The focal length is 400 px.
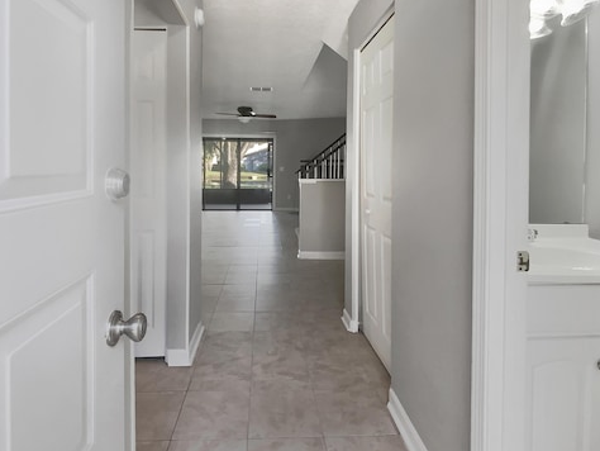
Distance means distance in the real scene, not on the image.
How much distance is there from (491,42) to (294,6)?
2351mm

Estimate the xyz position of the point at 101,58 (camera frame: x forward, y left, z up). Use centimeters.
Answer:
(71, 37, 31)

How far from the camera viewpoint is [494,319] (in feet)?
3.82

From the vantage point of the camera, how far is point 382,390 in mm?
2245

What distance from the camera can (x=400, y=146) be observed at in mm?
1917

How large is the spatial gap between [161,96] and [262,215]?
28.7ft

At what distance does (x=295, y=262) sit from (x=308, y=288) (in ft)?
3.96

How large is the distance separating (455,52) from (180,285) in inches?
75.5

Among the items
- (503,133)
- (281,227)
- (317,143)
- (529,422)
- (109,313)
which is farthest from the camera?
(317,143)

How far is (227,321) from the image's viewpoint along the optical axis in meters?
3.26

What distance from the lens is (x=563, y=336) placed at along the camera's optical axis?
4.35 ft

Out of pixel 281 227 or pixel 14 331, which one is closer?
pixel 14 331

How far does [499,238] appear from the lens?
1.15m

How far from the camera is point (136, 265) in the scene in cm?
241

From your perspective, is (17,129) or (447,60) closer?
(17,129)

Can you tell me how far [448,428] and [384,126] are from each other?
1643 mm

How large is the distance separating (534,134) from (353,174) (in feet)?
4.28

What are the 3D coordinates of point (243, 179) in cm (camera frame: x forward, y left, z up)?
(1240, 178, 145)

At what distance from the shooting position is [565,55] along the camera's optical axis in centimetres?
195

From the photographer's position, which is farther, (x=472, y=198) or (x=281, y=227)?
(x=281, y=227)

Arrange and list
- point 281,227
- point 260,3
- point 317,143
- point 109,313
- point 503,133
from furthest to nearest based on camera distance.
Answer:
point 317,143 → point 281,227 → point 260,3 → point 503,133 → point 109,313

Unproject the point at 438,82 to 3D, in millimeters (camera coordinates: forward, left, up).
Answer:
(1489, -507, 525)

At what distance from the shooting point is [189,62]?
7.84ft
